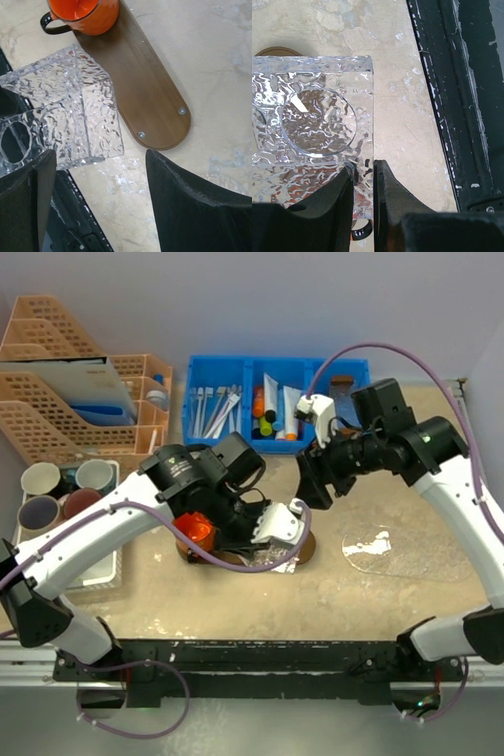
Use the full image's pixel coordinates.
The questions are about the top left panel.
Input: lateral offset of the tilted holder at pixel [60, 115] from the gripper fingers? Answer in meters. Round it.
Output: From here, 0.03 m to the left.
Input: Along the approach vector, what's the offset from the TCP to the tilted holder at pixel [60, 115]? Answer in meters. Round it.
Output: Looks like 0.04 m.
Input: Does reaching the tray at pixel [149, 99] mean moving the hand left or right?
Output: From what I can see, right.
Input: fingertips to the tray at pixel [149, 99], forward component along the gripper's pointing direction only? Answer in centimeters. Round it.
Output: Estimated 19 cm.
